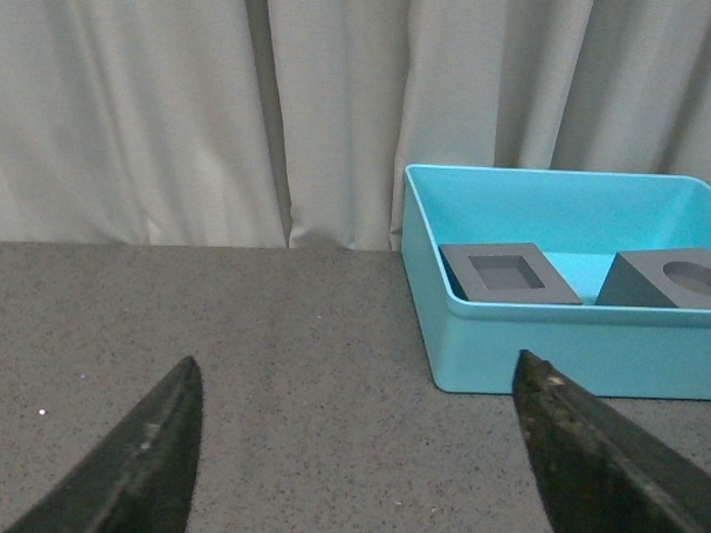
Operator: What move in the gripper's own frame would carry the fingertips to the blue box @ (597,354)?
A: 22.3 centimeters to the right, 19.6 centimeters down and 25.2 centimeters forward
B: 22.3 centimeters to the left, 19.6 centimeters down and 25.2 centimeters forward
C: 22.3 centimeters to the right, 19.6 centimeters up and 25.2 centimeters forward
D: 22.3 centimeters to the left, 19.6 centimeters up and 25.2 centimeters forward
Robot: A
